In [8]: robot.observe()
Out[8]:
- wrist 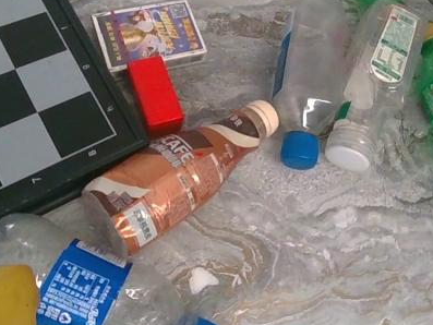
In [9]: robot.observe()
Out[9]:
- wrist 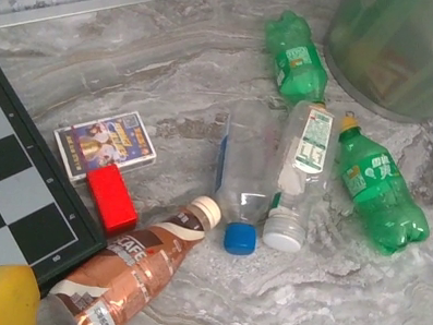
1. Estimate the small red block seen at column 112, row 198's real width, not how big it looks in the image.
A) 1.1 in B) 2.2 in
A) 1.1 in
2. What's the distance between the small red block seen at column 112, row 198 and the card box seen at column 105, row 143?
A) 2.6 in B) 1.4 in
A) 2.6 in
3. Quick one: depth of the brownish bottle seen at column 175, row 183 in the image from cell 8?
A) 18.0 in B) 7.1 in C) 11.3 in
C) 11.3 in
